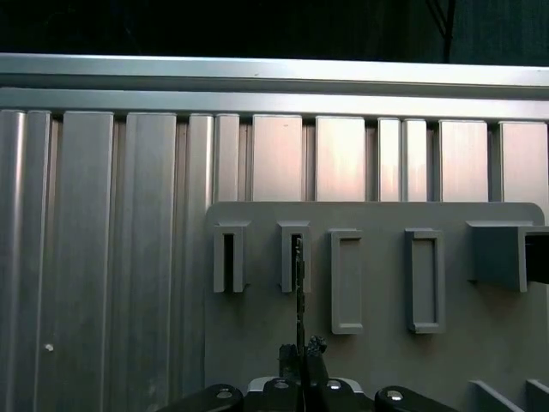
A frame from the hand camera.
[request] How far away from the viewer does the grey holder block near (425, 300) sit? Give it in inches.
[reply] 7.7in.
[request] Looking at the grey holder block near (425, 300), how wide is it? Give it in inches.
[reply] Maybe 0.8in.
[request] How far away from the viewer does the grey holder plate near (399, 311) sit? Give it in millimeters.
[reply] Maybe 204mm.
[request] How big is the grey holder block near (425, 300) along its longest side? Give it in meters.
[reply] It's 0.059m long.
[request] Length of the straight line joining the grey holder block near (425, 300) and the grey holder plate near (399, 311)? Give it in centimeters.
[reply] The distance is about 1.7cm.
